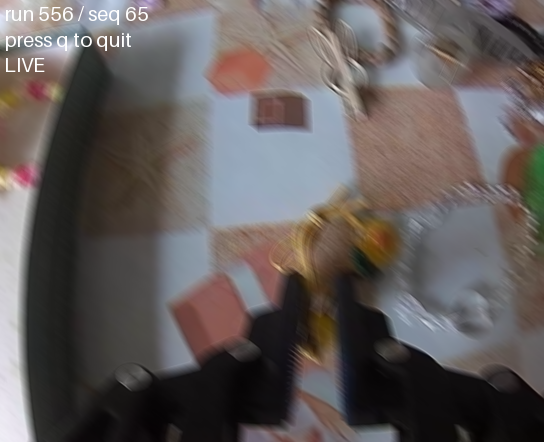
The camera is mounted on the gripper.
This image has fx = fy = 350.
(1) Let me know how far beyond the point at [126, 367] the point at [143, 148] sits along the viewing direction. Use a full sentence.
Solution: Relative to the point at [126, 367], the point at [143, 148] is further back by 2.7 cm.
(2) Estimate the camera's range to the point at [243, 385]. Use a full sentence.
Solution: The distance from the camera to the point at [243, 385] comes out to 7.6 cm.
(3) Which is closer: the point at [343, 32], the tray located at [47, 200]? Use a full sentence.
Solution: In the depth comparison of the point at [343, 32] and the tray located at [47, 200], the closer one is the tray located at [47, 200].
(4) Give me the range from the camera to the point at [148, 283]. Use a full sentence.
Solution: The picture puts the point at [148, 283] at a depth of 14.1 cm.
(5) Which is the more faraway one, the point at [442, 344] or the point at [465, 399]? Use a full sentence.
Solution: Measured from the camera, the farther of the point at [442, 344] and the point at [465, 399] is the point at [442, 344].
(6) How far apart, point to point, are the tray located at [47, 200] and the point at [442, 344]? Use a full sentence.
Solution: The point at [442, 344] lies at a distance from the tray located at [47, 200] of about 17.1 cm.
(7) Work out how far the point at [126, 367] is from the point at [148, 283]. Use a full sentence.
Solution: The point at [126, 367] and the point at [148, 283] sit about 3.8 cm from each other.
